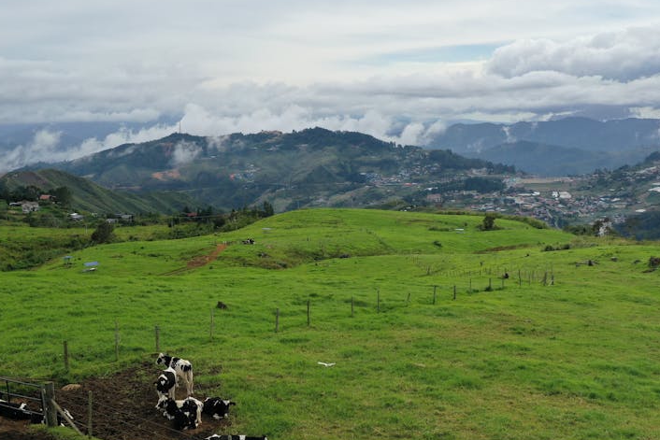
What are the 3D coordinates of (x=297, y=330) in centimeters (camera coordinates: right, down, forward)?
(-206, 708, 3500)

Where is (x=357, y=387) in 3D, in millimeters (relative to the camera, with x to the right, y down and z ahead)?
(1275, 7807, 25428)

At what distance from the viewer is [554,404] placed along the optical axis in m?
24.3

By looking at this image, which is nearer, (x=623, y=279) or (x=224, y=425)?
(x=224, y=425)

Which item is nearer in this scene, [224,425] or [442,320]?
[224,425]

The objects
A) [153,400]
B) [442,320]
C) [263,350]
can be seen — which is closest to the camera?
[153,400]

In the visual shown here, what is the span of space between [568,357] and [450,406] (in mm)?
11409

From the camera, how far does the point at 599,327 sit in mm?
38406

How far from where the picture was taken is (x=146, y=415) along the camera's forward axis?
22.3 metres

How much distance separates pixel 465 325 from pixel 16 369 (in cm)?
2646

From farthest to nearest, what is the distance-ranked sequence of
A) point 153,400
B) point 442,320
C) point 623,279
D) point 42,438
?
point 623,279
point 442,320
point 153,400
point 42,438

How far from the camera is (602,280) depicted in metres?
56.9

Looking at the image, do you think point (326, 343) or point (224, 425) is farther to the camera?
point (326, 343)

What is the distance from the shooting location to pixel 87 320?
3510 centimetres

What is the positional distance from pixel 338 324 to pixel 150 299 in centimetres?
1522

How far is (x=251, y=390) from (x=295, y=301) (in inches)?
717

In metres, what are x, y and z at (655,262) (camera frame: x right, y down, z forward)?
(37.39, 5.07, 64.03)

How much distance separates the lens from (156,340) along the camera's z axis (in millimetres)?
30076

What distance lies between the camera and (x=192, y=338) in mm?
32279

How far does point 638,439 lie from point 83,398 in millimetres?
22593

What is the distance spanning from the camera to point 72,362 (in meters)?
27.4

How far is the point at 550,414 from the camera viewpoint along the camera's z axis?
912 inches

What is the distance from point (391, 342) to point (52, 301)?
965 inches
